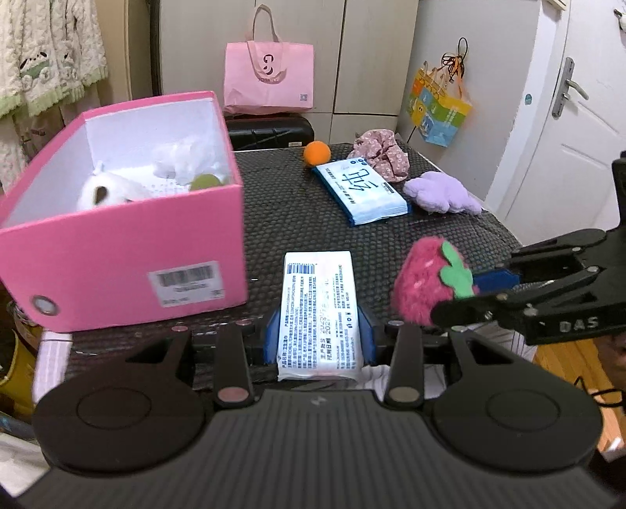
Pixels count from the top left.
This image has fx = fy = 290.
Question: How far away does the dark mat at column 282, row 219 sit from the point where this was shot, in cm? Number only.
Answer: 32.7

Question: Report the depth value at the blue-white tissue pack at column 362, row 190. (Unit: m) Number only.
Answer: 0.370

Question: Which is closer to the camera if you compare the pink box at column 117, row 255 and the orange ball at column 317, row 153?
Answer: pink box

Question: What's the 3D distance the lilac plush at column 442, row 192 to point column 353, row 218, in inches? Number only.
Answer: 5.2

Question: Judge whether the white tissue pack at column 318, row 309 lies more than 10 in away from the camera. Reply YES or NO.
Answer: NO

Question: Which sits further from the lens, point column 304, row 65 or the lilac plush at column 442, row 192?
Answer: point column 304, row 65

